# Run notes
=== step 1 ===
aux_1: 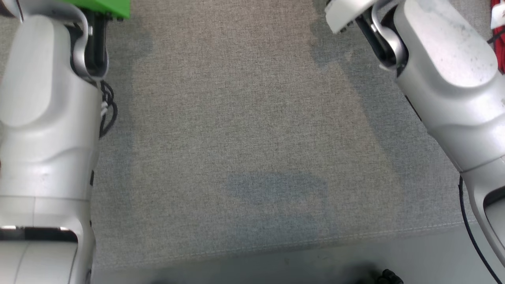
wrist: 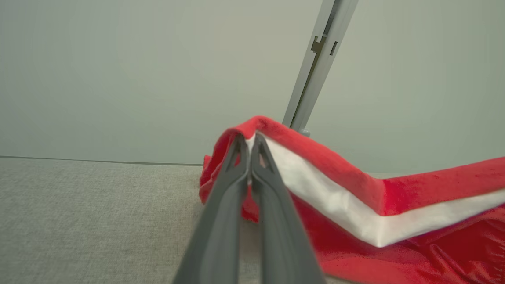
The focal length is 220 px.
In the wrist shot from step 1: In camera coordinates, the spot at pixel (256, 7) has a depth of 45.1 centimetres.
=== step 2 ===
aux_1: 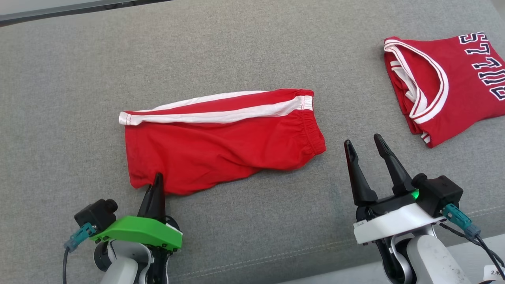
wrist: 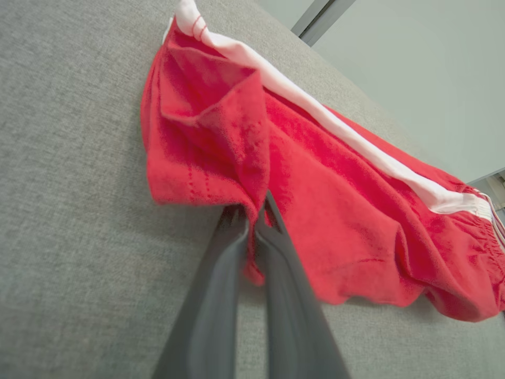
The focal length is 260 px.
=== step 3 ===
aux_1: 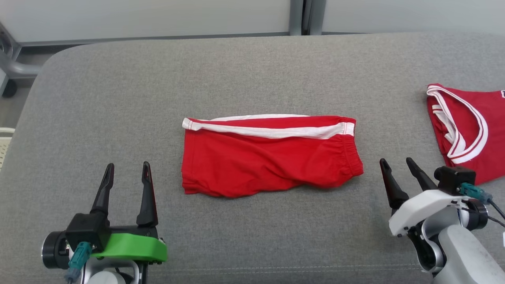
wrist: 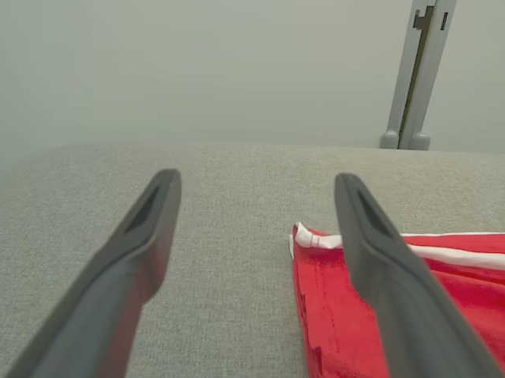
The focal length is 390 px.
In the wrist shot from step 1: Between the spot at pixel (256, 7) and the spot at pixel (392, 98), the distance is 48.8 centimetres.
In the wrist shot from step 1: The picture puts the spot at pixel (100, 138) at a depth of 55.3 centimetres.
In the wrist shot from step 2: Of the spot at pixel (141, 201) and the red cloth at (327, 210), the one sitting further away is the red cloth at (327, 210).
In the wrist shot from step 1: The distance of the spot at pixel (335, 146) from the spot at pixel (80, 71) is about 74.0 centimetres.
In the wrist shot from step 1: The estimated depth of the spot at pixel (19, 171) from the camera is 18.5 centimetres.
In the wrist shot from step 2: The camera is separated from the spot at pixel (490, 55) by 71.1 centimetres.
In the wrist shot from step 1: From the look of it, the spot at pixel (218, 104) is 56.5 centimetres from the camera.
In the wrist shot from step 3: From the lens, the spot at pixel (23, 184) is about 42.4 centimetres away.
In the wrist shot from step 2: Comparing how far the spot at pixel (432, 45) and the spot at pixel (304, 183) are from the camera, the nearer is the spot at pixel (304, 183).
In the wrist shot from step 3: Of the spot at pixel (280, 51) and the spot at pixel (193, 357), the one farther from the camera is the spot at pixel (280, 51).
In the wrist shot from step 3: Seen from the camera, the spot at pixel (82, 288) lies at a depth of 7.0 centimetres.
